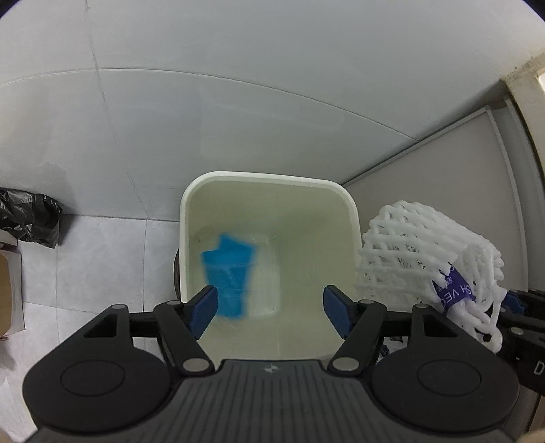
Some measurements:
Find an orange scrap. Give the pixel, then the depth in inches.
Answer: Not in this picture.
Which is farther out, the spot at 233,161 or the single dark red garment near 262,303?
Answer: Not in frame.
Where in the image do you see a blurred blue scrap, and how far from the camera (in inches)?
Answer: 228,272, 14.9 inches
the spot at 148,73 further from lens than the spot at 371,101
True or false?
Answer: False.
